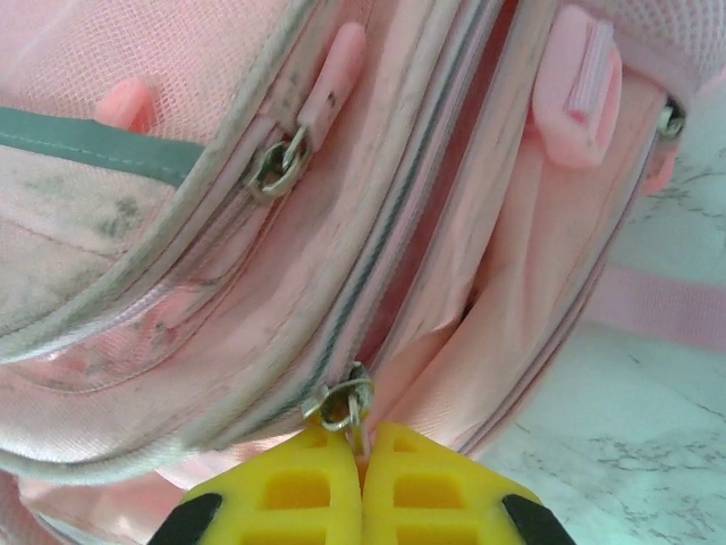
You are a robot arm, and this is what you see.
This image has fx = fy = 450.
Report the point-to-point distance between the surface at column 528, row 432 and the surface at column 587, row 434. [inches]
Approx. 0.9 inches
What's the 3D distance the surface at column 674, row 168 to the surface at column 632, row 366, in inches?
Approx. 3.4 inches
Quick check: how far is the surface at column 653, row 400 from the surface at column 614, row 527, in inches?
Approx. 2.1 inches
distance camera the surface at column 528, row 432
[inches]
Approx. 7.5 inches
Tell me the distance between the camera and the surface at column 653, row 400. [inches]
Approx. 7.0 inches
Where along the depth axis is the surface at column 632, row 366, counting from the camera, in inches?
Approx. 7.1 inches
